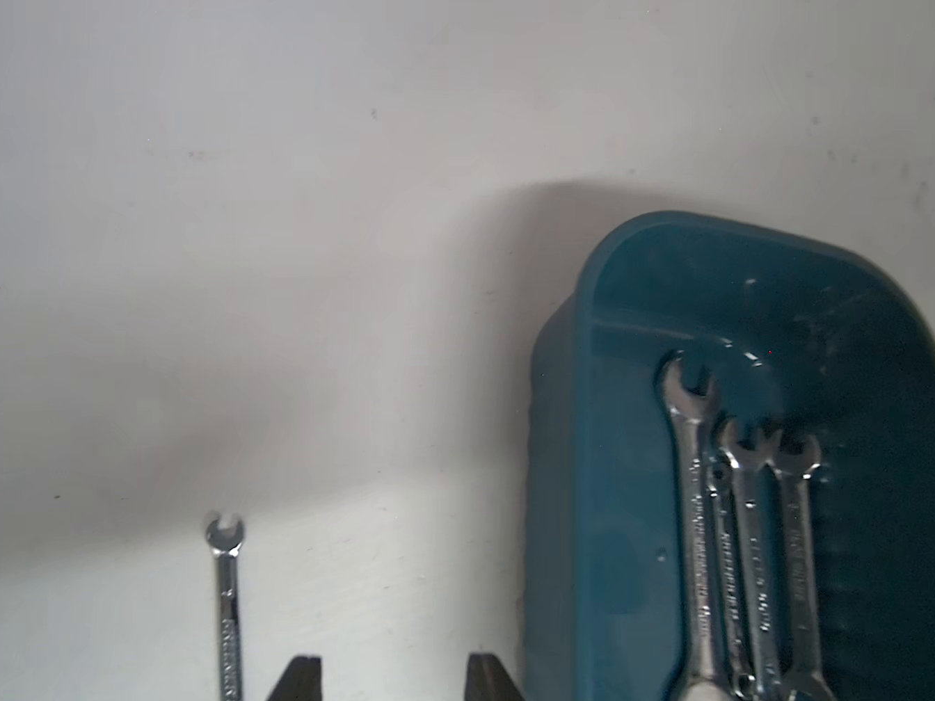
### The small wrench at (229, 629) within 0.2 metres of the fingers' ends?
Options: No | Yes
Yes

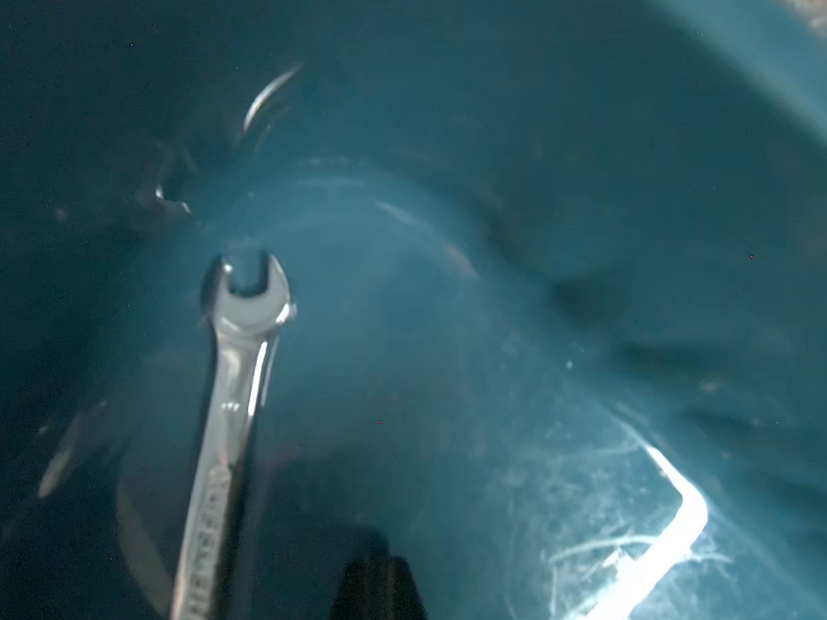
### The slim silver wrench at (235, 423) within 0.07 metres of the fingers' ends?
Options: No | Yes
Yes

